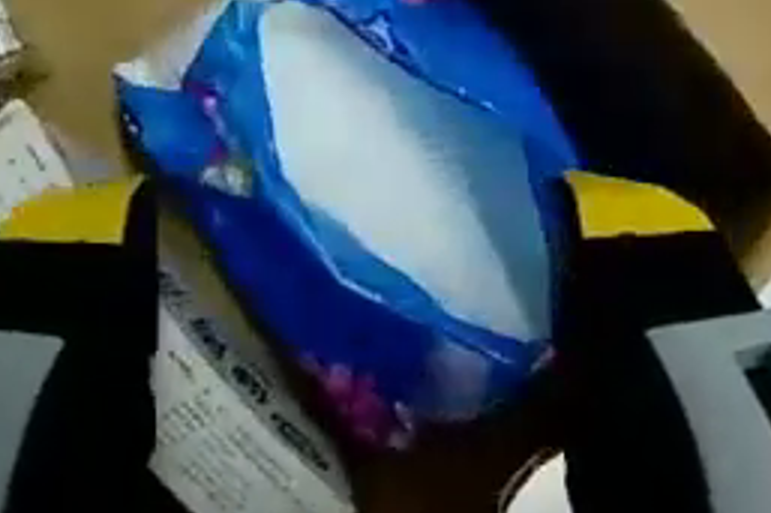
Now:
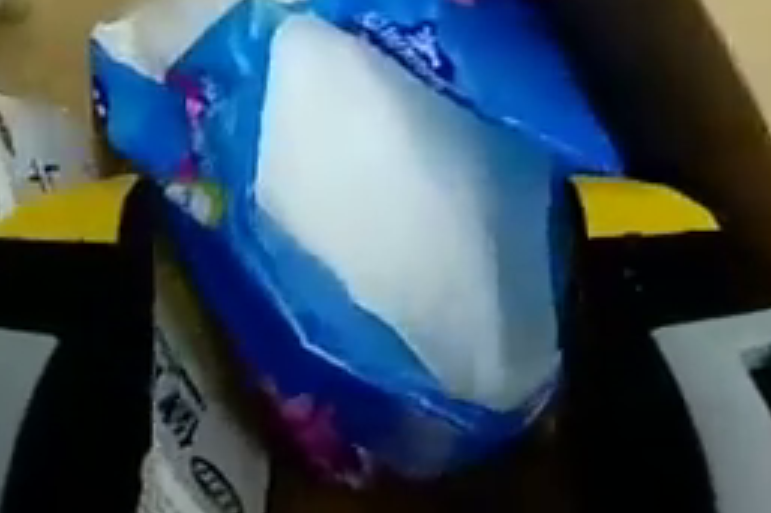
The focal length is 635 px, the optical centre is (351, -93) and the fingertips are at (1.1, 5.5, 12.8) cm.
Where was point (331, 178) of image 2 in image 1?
[333, 144]
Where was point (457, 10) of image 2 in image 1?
[414, 11]
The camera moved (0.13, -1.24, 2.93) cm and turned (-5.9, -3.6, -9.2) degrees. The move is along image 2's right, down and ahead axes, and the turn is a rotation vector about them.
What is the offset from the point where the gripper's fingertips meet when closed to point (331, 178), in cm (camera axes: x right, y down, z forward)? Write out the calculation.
In image 1: (333, 144)
Lens distortion: large, but it mostly cancels out here
Without the rotation = (333, 144) rotated by (5.9, 3.6, 9.2) degrees = (341, 69)
Disparity in y = 69 - 178 = -109 px
Pixels from centre = 69 - (-93) = 162 px
Depth = (focal length * move down - pixels from centre * move ahead) / disparity = (635 * (-1.24) - 162 * 2.93) / (-109) = (-787.4 - 474.66) / (-109) = -1262.06 / (-109) = 11.6 cm
Right of the camera ~ -0.4 cm
Down from the camera ~ 5.3 cm
Offset = (right, down, depth) - fingertips = (-0.4, 5.3, 11.6) - (1.1, 5.5, 12.8) = (-1.5, -0.2, -1.2) cm
Between the fingers? yes
